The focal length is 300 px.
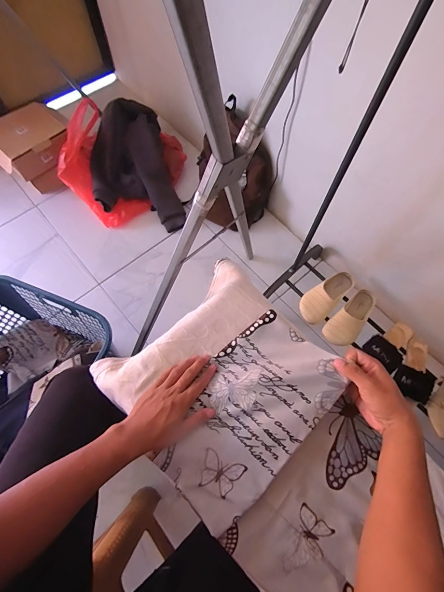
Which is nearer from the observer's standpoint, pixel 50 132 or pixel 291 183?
pixel 291 183

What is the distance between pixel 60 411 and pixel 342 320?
2.743ft

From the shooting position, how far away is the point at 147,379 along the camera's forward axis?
0.528 meters

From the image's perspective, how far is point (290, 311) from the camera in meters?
1.208

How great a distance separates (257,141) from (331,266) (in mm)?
994

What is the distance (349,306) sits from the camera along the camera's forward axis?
1.063 meters

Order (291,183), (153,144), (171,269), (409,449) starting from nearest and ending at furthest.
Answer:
1. (409,449)
2. (171,269)
3. (291,183)
4. (153,144)

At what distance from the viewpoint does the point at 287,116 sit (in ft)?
3.160

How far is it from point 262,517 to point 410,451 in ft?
0.765

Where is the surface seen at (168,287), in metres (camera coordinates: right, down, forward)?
(-0.116, -0.019, 0.658)

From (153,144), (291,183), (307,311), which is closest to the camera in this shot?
(307,311)

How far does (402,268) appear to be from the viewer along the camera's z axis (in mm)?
1001

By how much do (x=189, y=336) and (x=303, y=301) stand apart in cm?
58.1

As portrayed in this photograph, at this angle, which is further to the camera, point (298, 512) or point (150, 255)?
point (150, 255)

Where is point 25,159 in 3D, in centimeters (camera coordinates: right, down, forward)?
(-80.6, -56.1, 123.6)

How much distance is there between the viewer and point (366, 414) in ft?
1.564

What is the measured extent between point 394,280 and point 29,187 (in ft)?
5.061

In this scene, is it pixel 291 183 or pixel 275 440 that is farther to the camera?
pixel 291 183

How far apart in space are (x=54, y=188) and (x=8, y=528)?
1375 millimetres

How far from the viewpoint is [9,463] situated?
49.3cm

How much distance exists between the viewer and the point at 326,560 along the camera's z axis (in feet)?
1.431

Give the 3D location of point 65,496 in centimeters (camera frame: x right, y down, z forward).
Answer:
(-19.4, 24.8, 37.4)

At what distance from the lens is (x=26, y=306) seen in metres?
1.012
